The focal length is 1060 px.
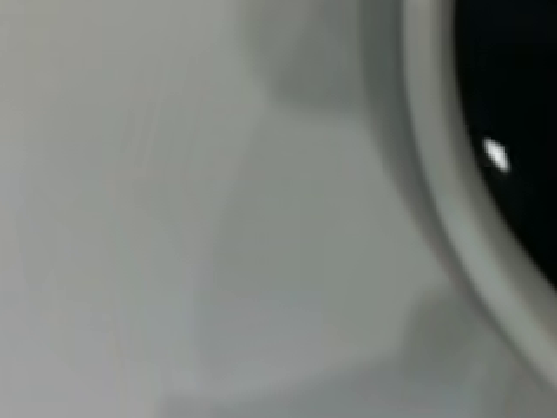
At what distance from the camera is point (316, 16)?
0.617 feet

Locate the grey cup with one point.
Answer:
(464, 281)

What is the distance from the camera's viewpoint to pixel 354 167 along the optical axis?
19.1 centimetres

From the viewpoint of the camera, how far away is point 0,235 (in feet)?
0.67

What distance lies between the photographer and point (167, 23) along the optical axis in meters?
0.19

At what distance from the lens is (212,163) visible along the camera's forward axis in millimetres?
195

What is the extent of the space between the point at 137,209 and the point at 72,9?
3.7cm

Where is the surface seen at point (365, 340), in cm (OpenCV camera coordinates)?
(1.6, 2.5, 19.5)

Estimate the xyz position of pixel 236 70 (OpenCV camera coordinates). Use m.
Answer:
(-0.007, -0.025, 0.192)

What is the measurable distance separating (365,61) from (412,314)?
4.7 centimetres

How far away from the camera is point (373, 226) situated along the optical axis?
0.19m

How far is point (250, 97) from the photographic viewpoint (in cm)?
19.2

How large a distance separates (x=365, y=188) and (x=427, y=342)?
0.101 ft

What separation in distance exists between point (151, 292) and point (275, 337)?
0.03 m

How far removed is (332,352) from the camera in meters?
0.20
